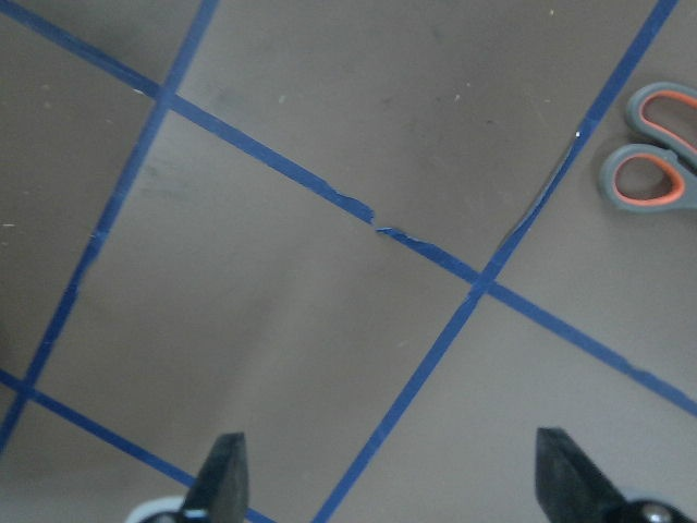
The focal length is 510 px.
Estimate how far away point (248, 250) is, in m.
0.337
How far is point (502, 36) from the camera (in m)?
0.299
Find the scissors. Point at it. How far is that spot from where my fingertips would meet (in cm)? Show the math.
Where the fingertips would meet: pixel (388, 445), depth ≈ 16.0 cm
Scissors: pixel (681, 196), depth ≈ 30.2 cm
Ahead = object depth - fingertip depth = 30.2 - 16.0 = 14.2 cm
Right of the fingertips ≈ 18.6 cm
Down from the fingertips ≈ -9.8 cm
Total distance = sqrt(ahead^2 + right^2 + down^2) = sqrt(14.2^2 + 18.6^2 + (-9.8)^2) = 25.4 cm
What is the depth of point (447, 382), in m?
0.347
